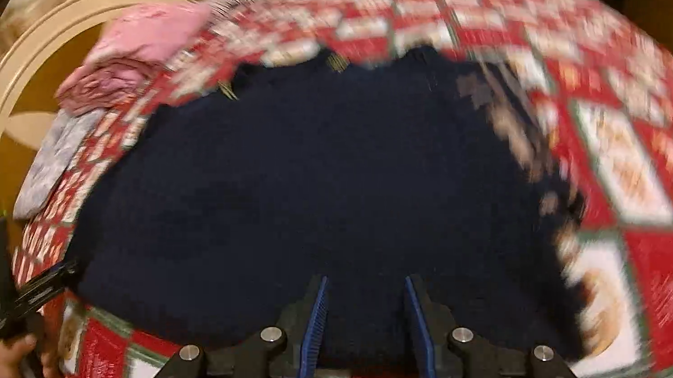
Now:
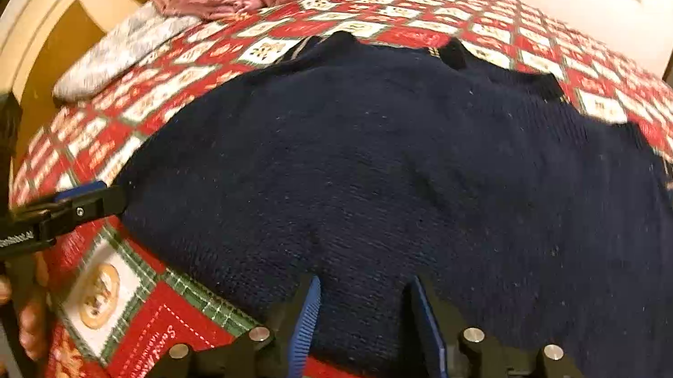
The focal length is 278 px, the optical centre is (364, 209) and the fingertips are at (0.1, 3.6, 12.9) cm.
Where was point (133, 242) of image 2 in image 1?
[95, 307]
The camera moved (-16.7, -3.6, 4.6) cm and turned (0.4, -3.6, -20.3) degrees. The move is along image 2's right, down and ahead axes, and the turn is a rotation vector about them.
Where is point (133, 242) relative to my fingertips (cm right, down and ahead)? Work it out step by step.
Match in image 1: (95, 307)
Lens distortion: too large to triangulate
Depth ≈ 14.2 cm
Right of the camera ≈ -16.0 cm
Down from the camera ≈ 2.3 cm
From the fingertips = (right, down, depth) − fingertips = (-16.0, 2.3, 14.2) − (0.1, 3.6, 12.9) = (-16.1, -1.3, 1.3) cm
Would closing now pinch that exact spot? no
